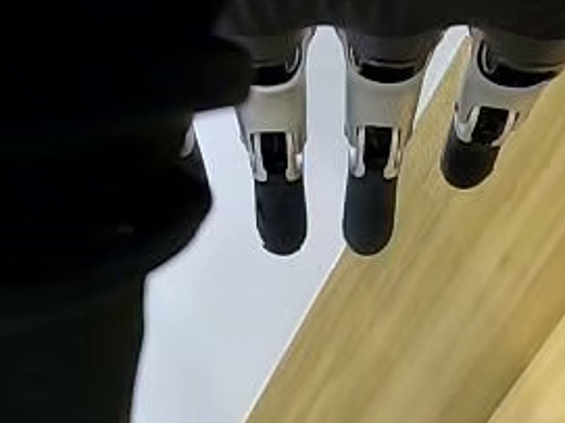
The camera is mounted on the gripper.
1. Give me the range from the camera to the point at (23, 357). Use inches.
That's 2.0 in.
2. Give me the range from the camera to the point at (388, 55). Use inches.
That's 4.1 in.
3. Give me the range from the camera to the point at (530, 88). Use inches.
That's 4.8 in.
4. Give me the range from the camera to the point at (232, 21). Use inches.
That's 2.5 in.
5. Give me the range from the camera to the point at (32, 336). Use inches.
That's 2.0 in.
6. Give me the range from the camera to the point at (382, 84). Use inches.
That's 4.7 in.
